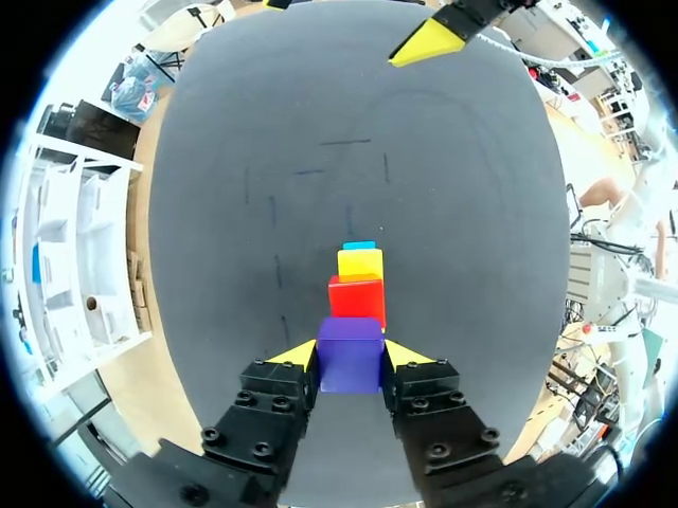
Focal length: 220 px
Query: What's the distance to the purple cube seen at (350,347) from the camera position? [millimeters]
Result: 92 millimeters
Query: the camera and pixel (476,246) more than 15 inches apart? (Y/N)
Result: N
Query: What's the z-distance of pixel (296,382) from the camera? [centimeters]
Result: 6.8 centimeters
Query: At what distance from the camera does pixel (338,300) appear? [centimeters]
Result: 12.5 centimeters
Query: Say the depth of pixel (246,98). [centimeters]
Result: 22.2 centimeters
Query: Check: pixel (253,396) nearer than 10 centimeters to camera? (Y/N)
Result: Y
